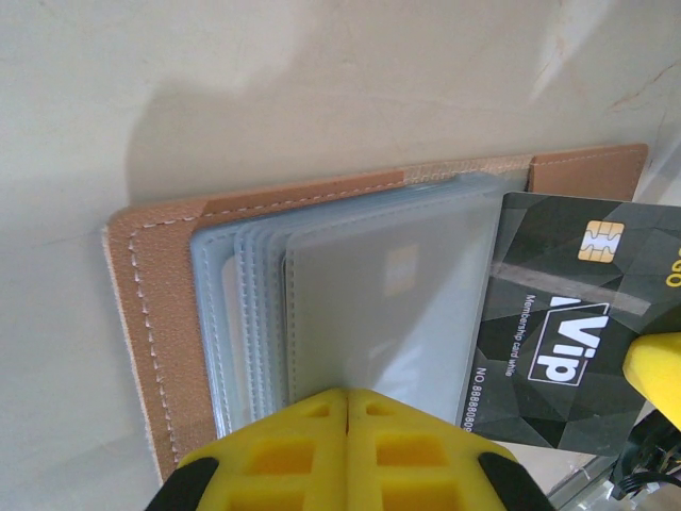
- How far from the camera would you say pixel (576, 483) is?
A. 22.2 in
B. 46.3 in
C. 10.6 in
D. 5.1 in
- C.
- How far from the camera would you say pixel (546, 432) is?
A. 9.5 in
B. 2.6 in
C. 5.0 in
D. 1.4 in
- C.
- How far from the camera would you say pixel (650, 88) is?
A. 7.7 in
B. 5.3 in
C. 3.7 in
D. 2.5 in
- B.
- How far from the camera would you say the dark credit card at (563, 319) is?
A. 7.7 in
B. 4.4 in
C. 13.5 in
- B.
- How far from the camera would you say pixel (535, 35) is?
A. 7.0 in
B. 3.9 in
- B.
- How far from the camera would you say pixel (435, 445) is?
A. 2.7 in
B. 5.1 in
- A.
